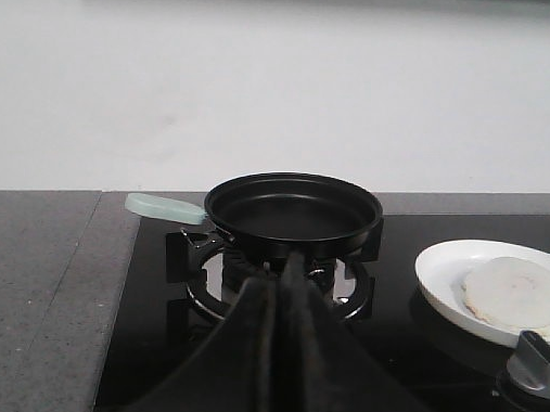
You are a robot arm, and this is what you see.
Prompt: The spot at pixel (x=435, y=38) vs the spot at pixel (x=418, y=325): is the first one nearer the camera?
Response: no

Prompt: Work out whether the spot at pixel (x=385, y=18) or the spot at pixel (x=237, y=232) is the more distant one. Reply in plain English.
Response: Between the spot at pixel (x=237, y=232) and the spot at pixel (x=385, y=18), the one that lies farther from the camera is the spot at pixel (x=385, y=18).

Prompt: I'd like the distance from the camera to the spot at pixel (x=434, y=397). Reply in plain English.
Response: The spot at pixel (x=434, y=397) sits 390 millimeters from the camera.

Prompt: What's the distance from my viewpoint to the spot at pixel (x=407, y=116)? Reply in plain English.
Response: From the viewpoint of this photo, the spot at pixel (x=407, y=116) is 765 millimeters away.

